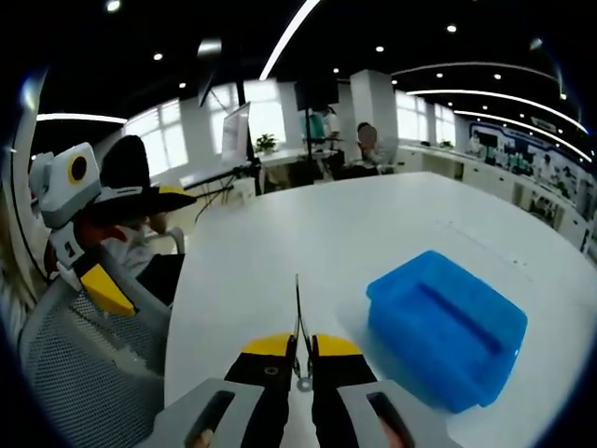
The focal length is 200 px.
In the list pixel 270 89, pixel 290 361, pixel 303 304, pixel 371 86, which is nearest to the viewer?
pixel 290 361

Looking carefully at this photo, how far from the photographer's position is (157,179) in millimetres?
3561

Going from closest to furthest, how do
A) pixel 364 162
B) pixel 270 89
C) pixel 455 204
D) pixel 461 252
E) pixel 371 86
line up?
pixel 461 252, pixel 455 204, pixel 364 162, pixel 371 86, pixel 270 89

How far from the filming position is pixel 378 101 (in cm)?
309.2

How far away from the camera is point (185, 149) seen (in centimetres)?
353.3

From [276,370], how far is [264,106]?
4.701 m

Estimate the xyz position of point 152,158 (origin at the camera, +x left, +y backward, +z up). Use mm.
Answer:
(3406, -3311, 1881)

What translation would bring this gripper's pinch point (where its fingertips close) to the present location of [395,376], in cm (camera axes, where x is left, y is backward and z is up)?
(-8.4, -1.0, -6.5)

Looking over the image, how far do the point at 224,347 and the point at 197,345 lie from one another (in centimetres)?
3.7

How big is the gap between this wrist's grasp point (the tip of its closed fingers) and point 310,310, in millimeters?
104

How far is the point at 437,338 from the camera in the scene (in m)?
0.155

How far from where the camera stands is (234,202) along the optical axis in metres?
0.660

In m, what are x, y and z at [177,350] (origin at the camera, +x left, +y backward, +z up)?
(0.147, -0.176, -0.133)

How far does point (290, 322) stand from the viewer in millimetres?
214

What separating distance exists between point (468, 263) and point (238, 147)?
78.8 centimetres

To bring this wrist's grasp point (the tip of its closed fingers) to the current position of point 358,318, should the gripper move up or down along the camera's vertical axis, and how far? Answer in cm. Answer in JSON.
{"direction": "down", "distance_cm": 2.8}

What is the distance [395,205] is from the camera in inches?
19.03

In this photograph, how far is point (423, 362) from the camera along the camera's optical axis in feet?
0.396

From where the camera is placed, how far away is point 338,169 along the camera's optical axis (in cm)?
229.1

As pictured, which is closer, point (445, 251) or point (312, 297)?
point (312, 297)

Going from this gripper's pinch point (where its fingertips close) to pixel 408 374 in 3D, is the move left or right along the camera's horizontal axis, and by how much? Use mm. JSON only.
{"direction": "right", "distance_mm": 97}

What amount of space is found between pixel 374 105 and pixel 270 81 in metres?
2.343

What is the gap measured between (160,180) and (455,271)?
505.3cm

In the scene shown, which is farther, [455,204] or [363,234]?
[455,204]

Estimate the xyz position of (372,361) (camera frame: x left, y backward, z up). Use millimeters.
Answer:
(-70, -156, -118)

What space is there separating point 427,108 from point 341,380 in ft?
21.289

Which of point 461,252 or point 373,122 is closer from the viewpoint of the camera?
point 461,252
